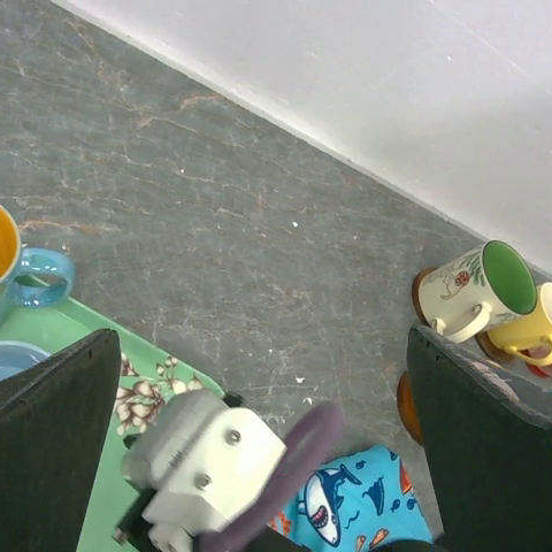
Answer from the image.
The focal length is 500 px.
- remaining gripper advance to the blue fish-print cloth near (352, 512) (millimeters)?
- 46 millimeters.
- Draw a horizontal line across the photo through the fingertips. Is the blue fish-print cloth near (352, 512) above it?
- No.
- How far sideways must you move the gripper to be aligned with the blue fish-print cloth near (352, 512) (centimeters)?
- 8.3 centimeters to the right.
